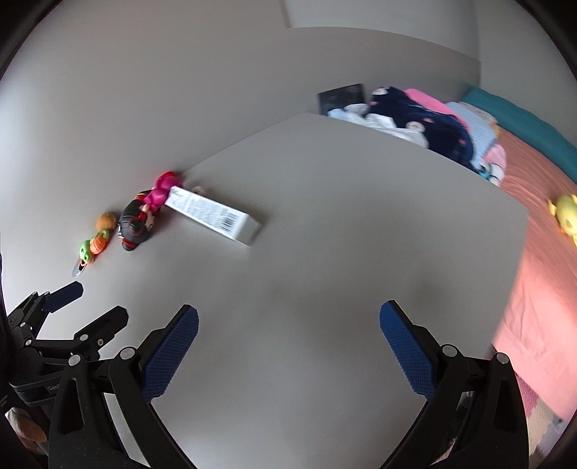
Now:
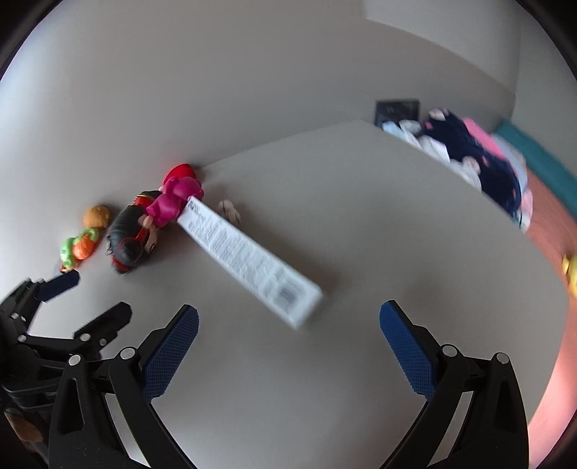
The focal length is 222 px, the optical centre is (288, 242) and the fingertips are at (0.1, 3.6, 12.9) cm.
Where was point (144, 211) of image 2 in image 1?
[142, 202]
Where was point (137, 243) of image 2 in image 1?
[140, 221]
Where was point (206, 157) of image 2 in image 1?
[184, 163]
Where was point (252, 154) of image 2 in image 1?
[220, 156]
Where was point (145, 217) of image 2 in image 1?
[143, 205]
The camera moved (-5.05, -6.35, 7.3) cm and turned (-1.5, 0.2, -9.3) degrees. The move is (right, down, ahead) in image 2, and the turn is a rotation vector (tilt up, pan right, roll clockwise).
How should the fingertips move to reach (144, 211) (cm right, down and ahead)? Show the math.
In image 1: (142, 202)
Lens distortion: too large to triangulate
Depth ≈ 17.3 cm
Right of the camera ≈ -13.4 cm
Down from the camera ≈ -2.9 cm
Offset = (right, down, depth) - fingertips = (-13.4, -2.9, 17.3) - (0.1, 3.6, 12.9) = (-13.5, -6.5, 4.4) cm
Between the fingers? no
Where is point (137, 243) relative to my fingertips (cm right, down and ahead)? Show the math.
In image 1: (140, 221)
Lens distortion: too large to triangulate
Depth ≈ 16.1 cm
Right of the camera ≈ -13.1 cm
Down from the camera ≈ 0.0 cm
Offset = (right, down, depth) - fingertips = (-13.1, 0.0, 16.1) - (0.1, 3.6, 12.9) = (-13.2, -3.6, 3.2) cm
Between the fingers? no
